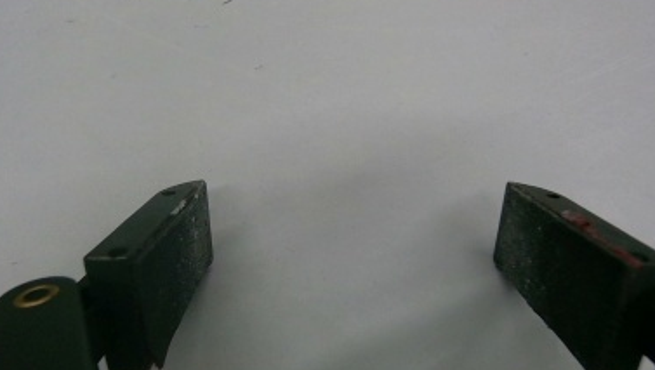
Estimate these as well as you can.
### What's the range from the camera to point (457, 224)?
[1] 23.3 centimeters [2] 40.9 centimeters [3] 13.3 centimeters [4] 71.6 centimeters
3

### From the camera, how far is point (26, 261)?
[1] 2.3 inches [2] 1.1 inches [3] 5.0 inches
3

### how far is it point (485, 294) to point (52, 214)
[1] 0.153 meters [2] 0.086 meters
1

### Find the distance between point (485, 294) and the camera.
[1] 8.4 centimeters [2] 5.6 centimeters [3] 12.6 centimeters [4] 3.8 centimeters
3

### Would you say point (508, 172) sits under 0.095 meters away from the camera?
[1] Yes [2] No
2

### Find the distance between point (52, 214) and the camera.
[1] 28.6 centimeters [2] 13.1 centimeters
2

